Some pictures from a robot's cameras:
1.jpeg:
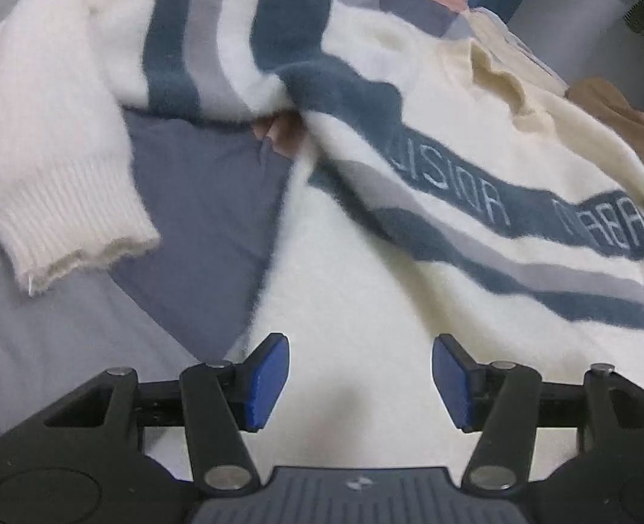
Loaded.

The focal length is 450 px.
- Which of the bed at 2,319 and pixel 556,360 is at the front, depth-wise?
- the bed at 2,319
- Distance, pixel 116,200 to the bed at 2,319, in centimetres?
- 7.7cm
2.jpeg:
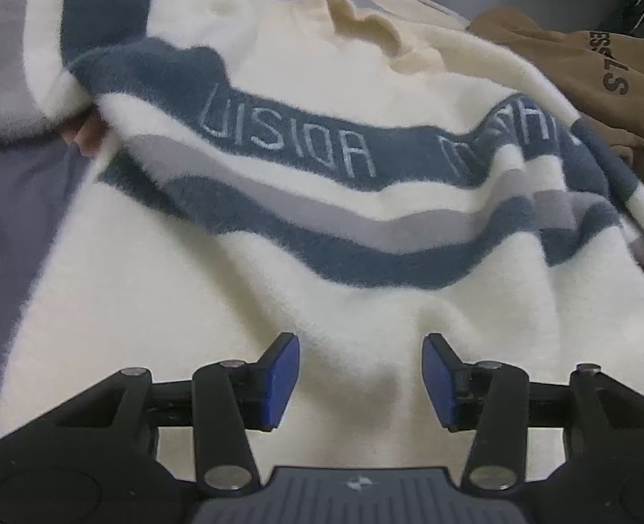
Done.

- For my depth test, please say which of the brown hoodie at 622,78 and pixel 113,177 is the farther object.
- the brown hoodie at 622,78
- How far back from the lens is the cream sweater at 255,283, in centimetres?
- 19.7cm
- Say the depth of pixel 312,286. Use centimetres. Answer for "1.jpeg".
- 22.4cm
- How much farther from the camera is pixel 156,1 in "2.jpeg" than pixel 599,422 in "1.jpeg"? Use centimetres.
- 27.7cm
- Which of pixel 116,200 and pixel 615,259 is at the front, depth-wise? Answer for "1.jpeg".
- pixel 116,200
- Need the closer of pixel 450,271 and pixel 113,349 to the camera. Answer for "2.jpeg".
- pixel 113,349
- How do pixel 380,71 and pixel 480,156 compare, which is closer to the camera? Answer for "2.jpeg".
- pixel 480,156
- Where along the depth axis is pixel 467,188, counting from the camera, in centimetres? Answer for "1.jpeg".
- 35.7cm
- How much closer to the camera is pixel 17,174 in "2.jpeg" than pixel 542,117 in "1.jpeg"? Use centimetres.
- 27.7cm
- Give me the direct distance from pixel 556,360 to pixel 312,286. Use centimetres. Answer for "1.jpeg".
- 14.3cm
